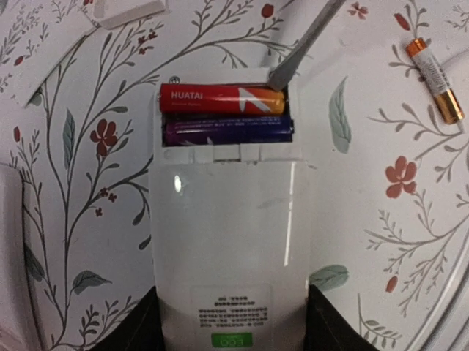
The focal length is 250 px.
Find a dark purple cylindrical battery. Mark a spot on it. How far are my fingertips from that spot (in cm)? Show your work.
Where the fingertips would meet: at (233, 298), depth ≈ 9.4 cm
Dark purple cylindrical battery: at (275, 128), depth ≈ 8.5 cm
Ahead = object depth - fingertip depth = 8.5 - 9.4 = -0.9 cm
Right of the fingertips ≈ 1.5 cm
Down from the fingertips ≈ -6.7 cm
Distance = sqrt(ahead^2 + right^2 + down^2) = sqrt((-0.9)^2 + 1.5^2 + (-6.7)^2) = 6.9 cm
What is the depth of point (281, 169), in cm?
8.1
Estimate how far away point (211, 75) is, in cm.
8.7
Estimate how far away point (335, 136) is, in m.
0.093
